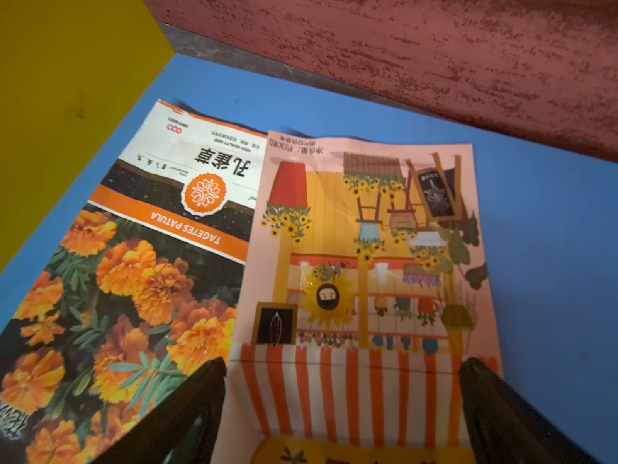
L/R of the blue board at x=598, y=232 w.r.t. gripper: Right.
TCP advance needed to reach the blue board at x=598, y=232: 4.7 cm.
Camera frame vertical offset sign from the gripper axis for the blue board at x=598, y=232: Up.
